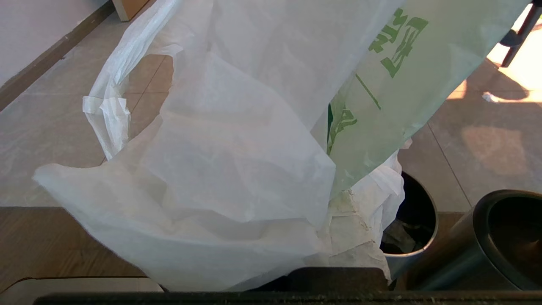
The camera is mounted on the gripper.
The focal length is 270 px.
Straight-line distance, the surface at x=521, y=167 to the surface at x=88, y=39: 227.1 cm.
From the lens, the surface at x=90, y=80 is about 135.4 cm away.
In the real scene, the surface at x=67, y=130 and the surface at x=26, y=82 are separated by 49.1 cm, point to point.
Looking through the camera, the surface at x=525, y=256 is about 44.0 cm away.
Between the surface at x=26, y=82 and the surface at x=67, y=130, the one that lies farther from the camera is the surface at x=26, y=82.
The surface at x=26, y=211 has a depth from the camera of 84.6 cm.
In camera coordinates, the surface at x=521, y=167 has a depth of 93.8 cm.
